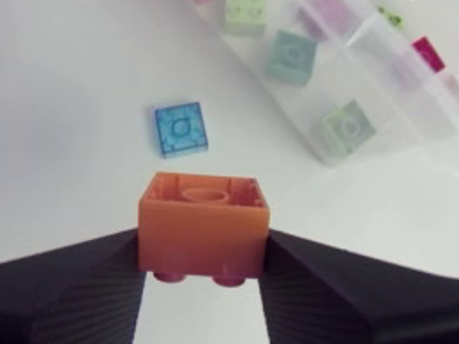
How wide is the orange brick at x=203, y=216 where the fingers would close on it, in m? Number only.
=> 0.029
